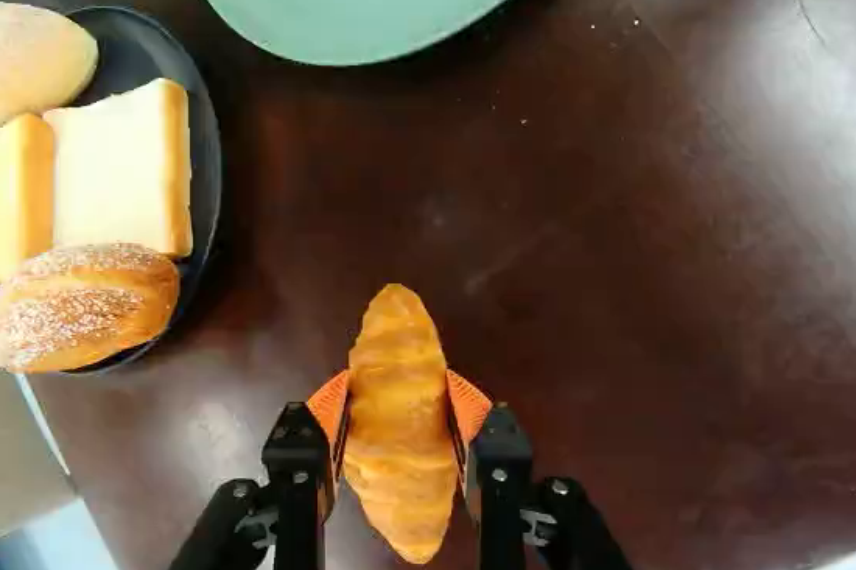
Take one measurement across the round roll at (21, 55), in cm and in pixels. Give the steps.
Actual size ≈ 6.7 cm
Endpoints: (21, 3), (21, 114)
Apparent size = 114 − 3 = 111 px
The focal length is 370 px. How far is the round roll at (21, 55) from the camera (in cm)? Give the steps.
Distance = focal length × actual size / apparent size = 370 × 6.7 / 111 = 22.3 cm
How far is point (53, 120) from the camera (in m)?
0.248
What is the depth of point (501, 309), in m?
0.198
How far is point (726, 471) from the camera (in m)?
0.174
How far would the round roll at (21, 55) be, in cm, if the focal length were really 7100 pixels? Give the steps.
Distance = focal length × actual size / apparent size = 7100 × 6.7 / 111 = 428.6 cm
